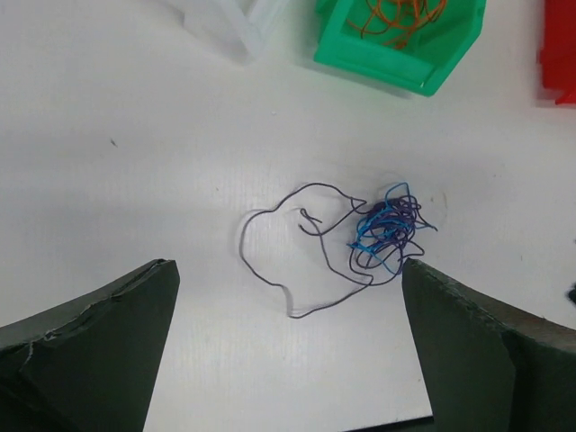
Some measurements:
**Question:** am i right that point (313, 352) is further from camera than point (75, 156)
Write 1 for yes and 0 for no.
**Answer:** 1

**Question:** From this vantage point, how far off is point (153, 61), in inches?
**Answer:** 12.6

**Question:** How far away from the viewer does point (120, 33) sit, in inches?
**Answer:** 12.2

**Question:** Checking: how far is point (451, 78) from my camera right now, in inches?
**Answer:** 15.9

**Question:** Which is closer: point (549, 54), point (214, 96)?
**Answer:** point (214, 96)

